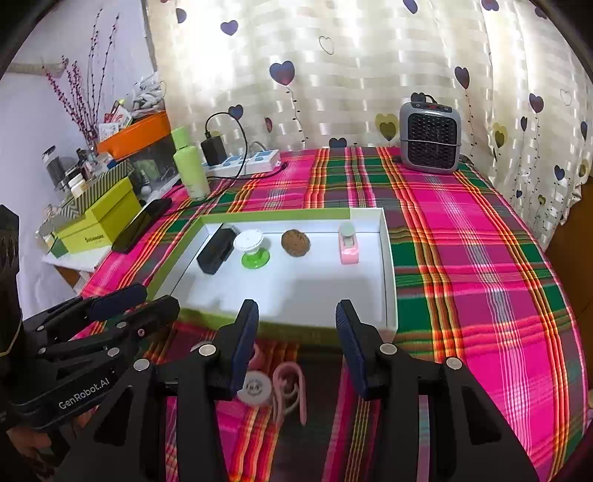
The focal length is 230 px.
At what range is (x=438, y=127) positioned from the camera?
0.959 feet

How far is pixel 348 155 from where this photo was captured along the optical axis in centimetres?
46.6

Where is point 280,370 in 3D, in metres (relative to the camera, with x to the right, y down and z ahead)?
(-0.011, 0.088, 0.148)

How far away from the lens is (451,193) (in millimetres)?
302

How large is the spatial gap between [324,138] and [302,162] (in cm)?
12.5

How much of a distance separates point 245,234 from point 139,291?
0.427 ft

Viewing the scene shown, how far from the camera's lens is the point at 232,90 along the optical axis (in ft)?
1.609

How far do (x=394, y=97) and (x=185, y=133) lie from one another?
0.476m

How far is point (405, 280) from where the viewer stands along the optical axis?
203 millimetres

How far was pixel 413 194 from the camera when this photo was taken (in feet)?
1.027

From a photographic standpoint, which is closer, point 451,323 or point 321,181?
point 451,323

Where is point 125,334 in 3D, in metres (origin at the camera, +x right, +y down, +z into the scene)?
(-0.093, 0.047, 0.093)

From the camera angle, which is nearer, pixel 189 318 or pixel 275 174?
pixel 189 318

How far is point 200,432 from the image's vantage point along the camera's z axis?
0.134 feet

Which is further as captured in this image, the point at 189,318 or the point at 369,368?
the point at 189,318

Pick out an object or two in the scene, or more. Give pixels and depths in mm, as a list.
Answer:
- pink hook [289, 386]: 141 mm
- plaid-covered bench [482, 260]: 197 mm

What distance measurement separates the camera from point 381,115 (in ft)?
1.544

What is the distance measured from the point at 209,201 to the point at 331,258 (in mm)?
282
